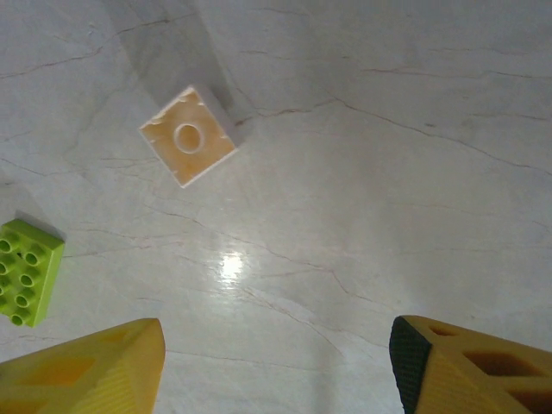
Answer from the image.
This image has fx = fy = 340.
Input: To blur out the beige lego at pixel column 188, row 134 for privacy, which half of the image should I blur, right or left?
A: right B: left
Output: B: left
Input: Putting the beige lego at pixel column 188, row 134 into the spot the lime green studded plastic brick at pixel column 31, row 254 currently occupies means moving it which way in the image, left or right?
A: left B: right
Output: A: left
